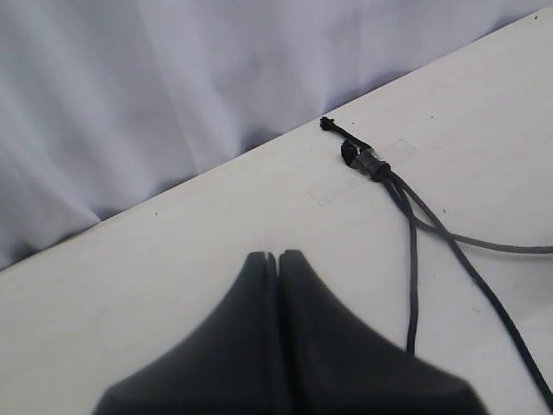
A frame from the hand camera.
Operator: Between the spot at pixel <383, 344> and the spot at pixel <477, 362>, which is nearer the lens? Answer in JSON.
Robot: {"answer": "spot at pixel <383, 344>"}
Operator: What's the camera's distance to the spot at pixel <366, 34>, in inches? Answer in JSON.
Robot: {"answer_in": 21.1}
Operator: Length of the straight line joining the spot at pixel <392, 138> and the spot at pixel <323, 344>, in inches? Answer in JSON.
Robot: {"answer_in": 19.7}
Operator: I'd like the distance from the camera to the spot at pixel <392, 138>. Give it in inches. Answer in JSON.
Robot: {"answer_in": 21.2}
Operator: Which object, the spot at pixel <196, 255> or the spot at pixel <543, 61>, has more distance to the camera? Answer in JSON.
Robot: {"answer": "spot at pixel <543, 61>"}
Operator: camera to the spot at pixel <323, 344> distance pls
Give it in inches. Answer in JSON.
Robot: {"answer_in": 2.8}
